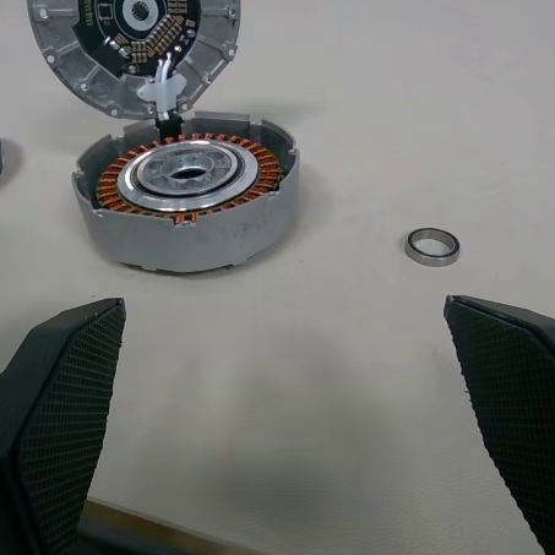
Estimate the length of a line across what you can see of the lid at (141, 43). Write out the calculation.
True span ≈ 8.8 cm
Edge pixels: (38, 43), (235, 43)
Span in the image = 235 - 38 = 197 px
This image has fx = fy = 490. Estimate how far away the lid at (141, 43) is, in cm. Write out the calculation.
Depth = focal length × true span / span in the image = 490 × 8.8 / 197 = 21.9 cm
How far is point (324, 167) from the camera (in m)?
0.241
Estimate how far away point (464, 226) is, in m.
0.198
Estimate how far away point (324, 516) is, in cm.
12.1
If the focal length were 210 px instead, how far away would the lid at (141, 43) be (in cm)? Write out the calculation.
Depth = focal length × true span / span in the image = 210 × 8.8 / 197 = 9.4 cm
